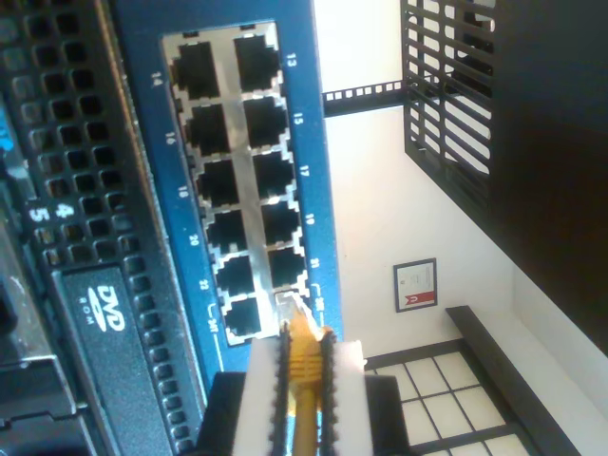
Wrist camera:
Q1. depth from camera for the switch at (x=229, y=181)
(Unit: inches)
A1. About 5.8 inches.

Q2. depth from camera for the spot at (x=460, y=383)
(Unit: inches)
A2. About 164.6 inches.

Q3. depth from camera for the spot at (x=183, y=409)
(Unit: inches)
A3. About 6.4 inches.

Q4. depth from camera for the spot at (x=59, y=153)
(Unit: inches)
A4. About 4.9 inches.

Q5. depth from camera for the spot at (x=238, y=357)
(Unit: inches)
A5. About 6.7 inches.

